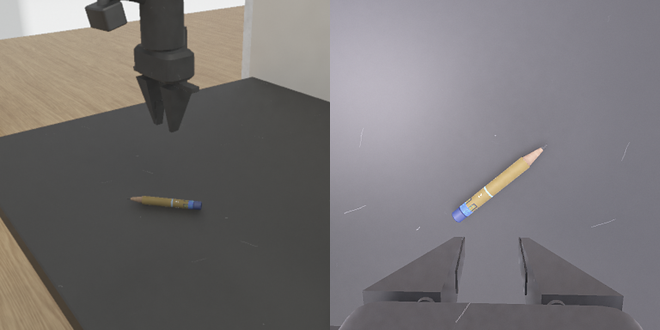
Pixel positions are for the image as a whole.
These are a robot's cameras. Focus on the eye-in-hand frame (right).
Going straight from the marker located at column 496, row 185 to point column 651, row 255 covers 0.162 metres.
Straight-line distance, point column 412, row 167 to point column 634, row 195: 0.199 metres.
The range from the camera to the marker located at column 496, row 185 is 0.245 metres.
